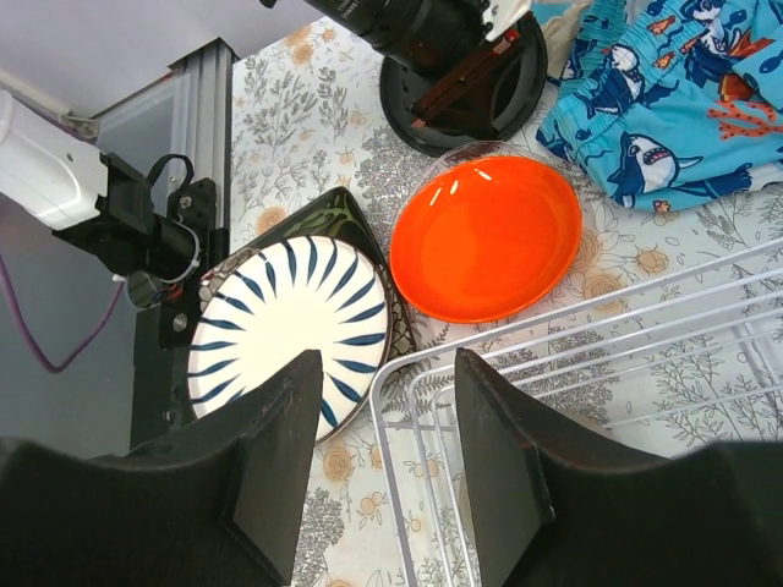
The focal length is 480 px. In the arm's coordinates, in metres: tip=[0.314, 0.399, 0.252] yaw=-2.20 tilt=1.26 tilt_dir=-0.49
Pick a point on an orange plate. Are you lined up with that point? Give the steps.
Orange plate: at (485, 239)
Going straight down, the gripper lands at: (517, 429)
Offset right in the picture ≈ -0.010 m
Offset up in the picture ≈ 0.148 m
Picture right, in the arm's axes = (cos(yaw), sin(yaw)) = (cos(-2.20), sin(-2.20)) = (-0.589, -0.808)
Picture up, in the arm's axes = (-sin(yaw), cos(yaw)) = (0.808, -0.589)
Move = offset right × picture right + offset up × picture up = -0.010 × (-0.589, -0.808) + 0.148 × (0.808, -0.589) = (0.125, -0.079) m
New position = tip + move = (0.314, 0.399) + (0.125, -0.079) = (0.439, 0.320) m
Length of the move = √(0.125² + (-0.079)²) = 0.148 m
Lined up (within 0.02 m)? 0.148 ≥ 0.02, so no
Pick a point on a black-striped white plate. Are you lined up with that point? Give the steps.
Black-striped white plate: at (306, 294)
Going straight down, the gripper lands at: (517, 429)
Offset right in the picture ≈ -0.174 m
Offset up in the picture ≈ 0.123 m
Picture right, in the arm's axes = (cos(yaw), sin(yaw)) = (cos(-2.20), sin(-2.20)) = (-0.589, -0.808)
Picture up, in the arm's axes = (-sin(yaw), cos(yaw)) = (0.808, -0.589)
Move = offset right × picture right + offset up × picture up = -0.174 × (-0.589, -0.808) + 0.123 × (0.808, -0.589) = (0.202, 0.068) m
New position = tip + move = (0.314, 0.399) + (0.202, 0.068) = (0.516, 0.467) m
Length of the move = √(0.202² + 0.068²) = 0.213 m
Lined up (within 0.02 m)? 0.213 ≥ 0.02, so no
